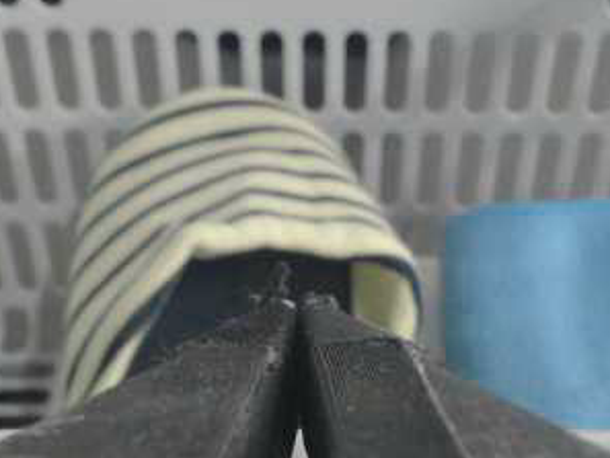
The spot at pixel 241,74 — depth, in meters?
0.52 meters
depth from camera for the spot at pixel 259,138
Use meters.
0.48 meters
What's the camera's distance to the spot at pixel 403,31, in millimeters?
519 millimeters
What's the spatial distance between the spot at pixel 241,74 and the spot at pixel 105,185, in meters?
0.08 meters
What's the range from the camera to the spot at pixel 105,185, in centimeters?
49 centimeters
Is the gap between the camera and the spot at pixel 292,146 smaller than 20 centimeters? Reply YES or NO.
NO
